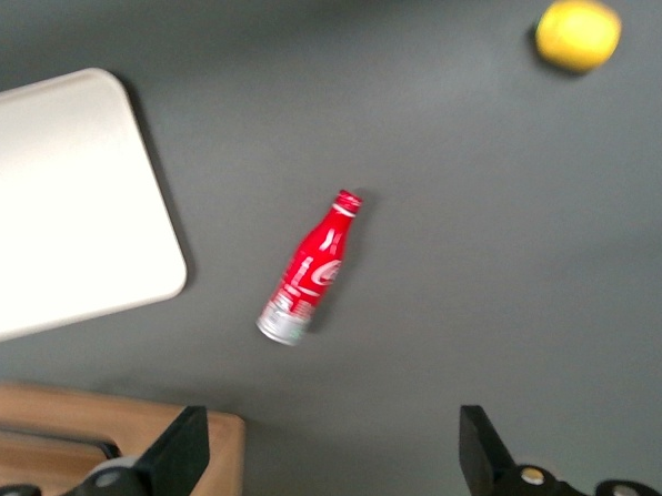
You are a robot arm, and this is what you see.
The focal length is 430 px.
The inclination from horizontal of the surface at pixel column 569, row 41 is 48°.
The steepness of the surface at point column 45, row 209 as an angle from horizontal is 0°.
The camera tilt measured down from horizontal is 79°.
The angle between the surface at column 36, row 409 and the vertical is 1°.
